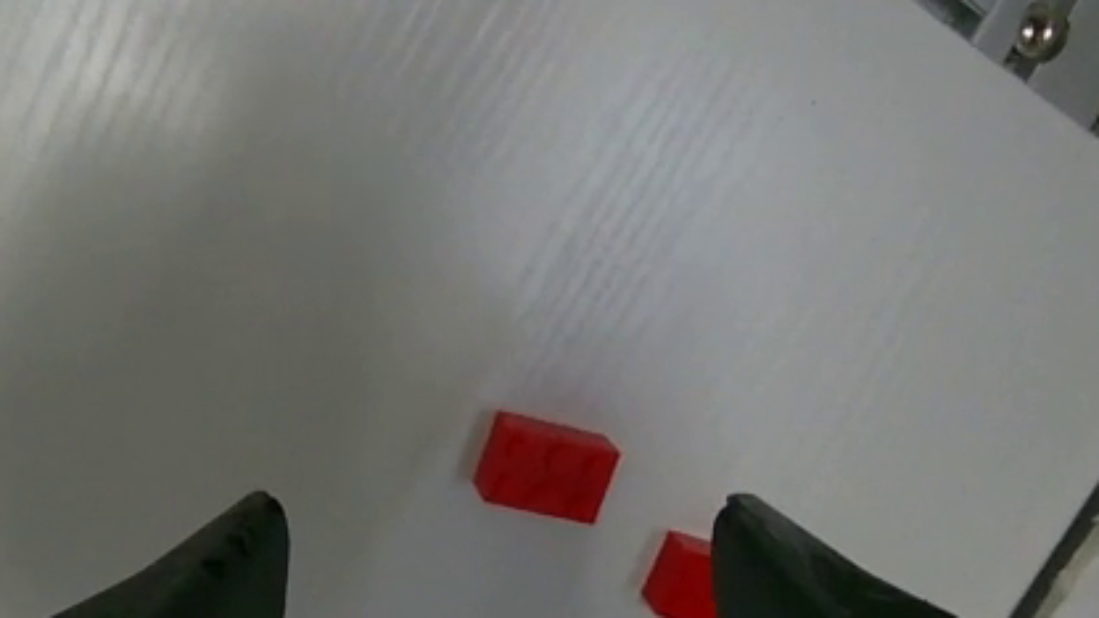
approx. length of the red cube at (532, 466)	1.0 inches
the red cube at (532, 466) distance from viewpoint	7.7 inches
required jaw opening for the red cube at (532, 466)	0.7 inches
